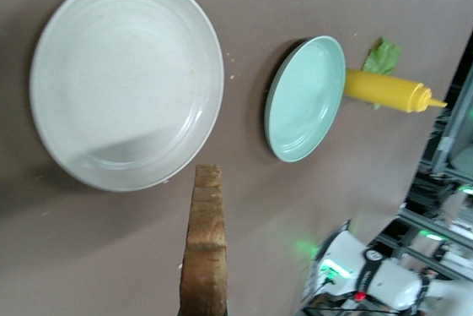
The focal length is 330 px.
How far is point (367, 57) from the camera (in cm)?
65.3
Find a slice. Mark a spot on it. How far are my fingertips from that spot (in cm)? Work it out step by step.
Where the fingertips would meet: pixel (205, 311), depth ≈ 16.4 cm
Slice: pixel (204, 255), depth ≈ 12.4 cm
Ahead = object depth - fingertip depth = 12.4 - 16.4 = -4.0 cm
Right of the fingertips ≈ 0.2 cm
Down from the fingertips ≈ -3.6 cm
Straight-line distance = sqrt(ahead^2 + right^2 + down^2) = sqrt((-4.0)^2 + 0.2^2 + (-3.6)^2) = 5.4 cm
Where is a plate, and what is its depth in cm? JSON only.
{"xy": [80, 108], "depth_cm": 28.9}
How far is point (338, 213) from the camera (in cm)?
91.8
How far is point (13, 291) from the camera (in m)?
0.326
